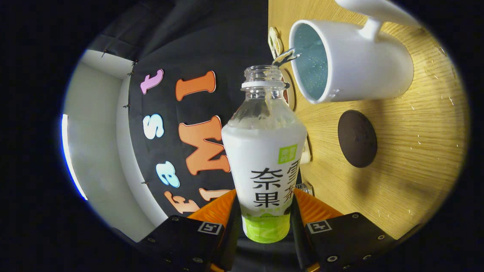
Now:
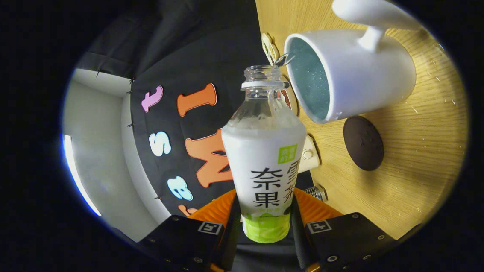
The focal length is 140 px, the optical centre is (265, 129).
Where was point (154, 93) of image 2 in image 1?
[154, 76]
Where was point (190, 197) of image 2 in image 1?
[177, 184]
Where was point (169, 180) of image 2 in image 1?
[158, 165]
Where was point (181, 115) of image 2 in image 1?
[178, 99]
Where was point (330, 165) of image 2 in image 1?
[320, 162]
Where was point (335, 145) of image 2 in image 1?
[328, 141]
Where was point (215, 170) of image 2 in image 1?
[205, 157]
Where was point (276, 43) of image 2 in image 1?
[282, 37]
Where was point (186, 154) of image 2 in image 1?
[178, 139]
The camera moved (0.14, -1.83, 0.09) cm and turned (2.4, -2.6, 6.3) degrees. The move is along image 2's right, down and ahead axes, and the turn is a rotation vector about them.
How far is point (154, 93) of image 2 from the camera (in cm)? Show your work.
Match in image 1: (154, 76)
Lens distortion: too large to triangulate
Depth ≈ 81.8 cm
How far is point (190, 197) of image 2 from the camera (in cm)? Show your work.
Match in image 1: (177, 184)
Lens distortion: too large to triangulate
Depth ≈ 74.9 cm
